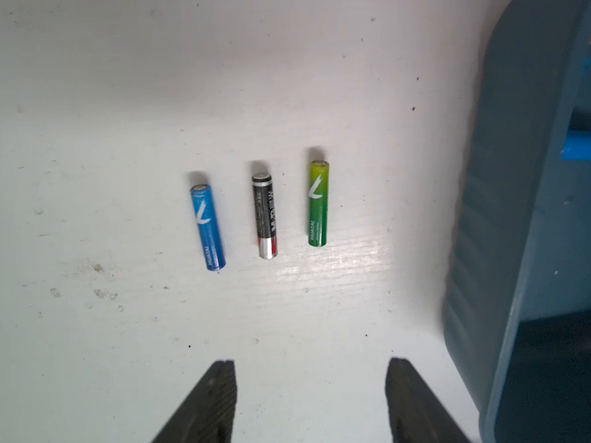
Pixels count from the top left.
<question>Could you estimate how far the spot at [41, 147] is from the camera (centimetres)? Answer in JSON.</question>
<answer>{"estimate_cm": 15.1}</answer>
<question>Let me know the depth of the spot at [511, 392]. (in centimetres) Answer in JSON.</question>
<answer>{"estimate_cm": 19.5}</answer>
<question>Which is at a greater distance from the camera, the spot at [198, 291] or the spot at [330, 35]? Answer in JSON.</question>
<answer>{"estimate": "spot at [198, 291]"}</answer>
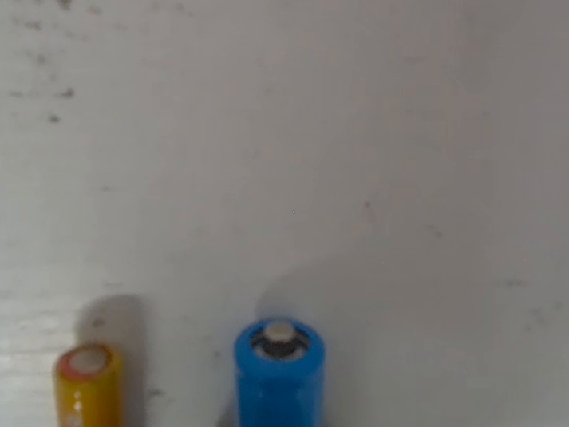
<question>Could you estimate how far the spot at [72, 65] is from the camera (centimetres)? Answer in JSON.</question>
<answer>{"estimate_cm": 7.2}</answer>
<question>Let me know the depth of the spot at [220, 191]. (in centimetres) Answer in JSON.</question>
<answer>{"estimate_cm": 8.1}</answer>
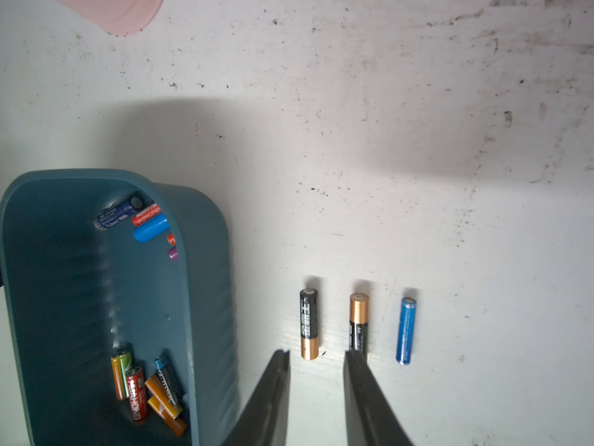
<question>Could you estimate how far the spot at [170, 77] is from the camera (centimetres)? Answer in JSON.</question>
<answer>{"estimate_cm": 21.0}</answer>
<question>Let me know the depth of the spot at [72, 262]. (in centimetres) Answer in JSON.</question>
<answer>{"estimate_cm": 23.3}</answer>
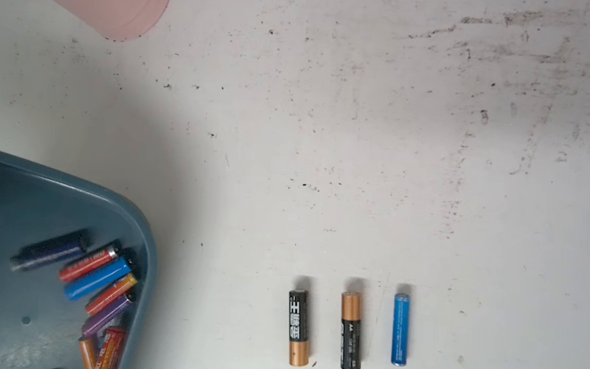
<question>Could you estimate how far the spot at [377, 344] is from the camera (centimetres)? Answer in JSON.</question>
<answer>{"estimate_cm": 23.2}</answer>
<question>Let me know the depth of the spot at [241, 150]. (in centimetres) Answer in JSON.</question>
<answer>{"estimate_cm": 27.7}</answer>
